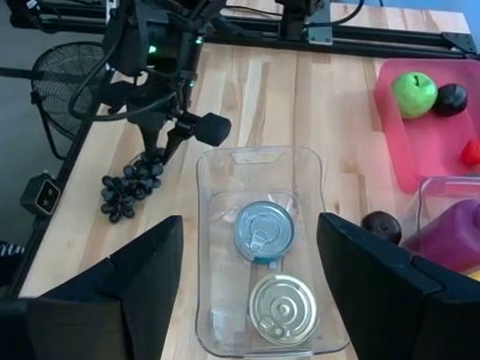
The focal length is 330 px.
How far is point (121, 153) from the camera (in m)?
0.57
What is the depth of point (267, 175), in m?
0.55
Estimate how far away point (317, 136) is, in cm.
59.2
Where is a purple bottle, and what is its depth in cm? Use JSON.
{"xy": [476, 233], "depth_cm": 34.6}
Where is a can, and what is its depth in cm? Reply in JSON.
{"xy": [282, 305], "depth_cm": 40.1}
